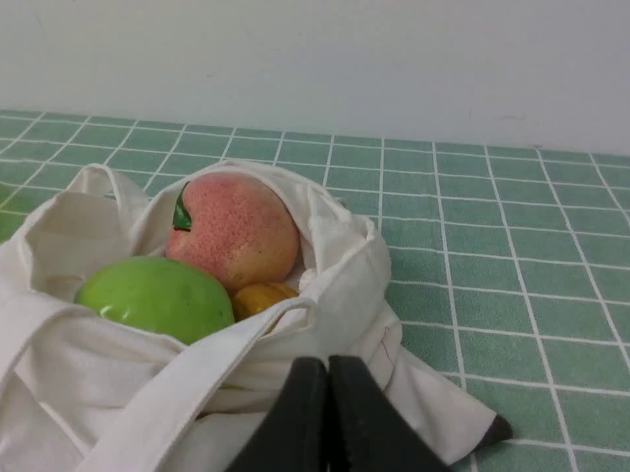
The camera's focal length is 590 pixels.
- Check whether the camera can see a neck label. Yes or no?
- No.
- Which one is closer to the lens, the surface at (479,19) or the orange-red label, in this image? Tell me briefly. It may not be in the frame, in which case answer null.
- null
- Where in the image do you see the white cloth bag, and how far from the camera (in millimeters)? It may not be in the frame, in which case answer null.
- (93,381), 242 mm
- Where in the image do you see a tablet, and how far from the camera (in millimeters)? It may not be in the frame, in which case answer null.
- null
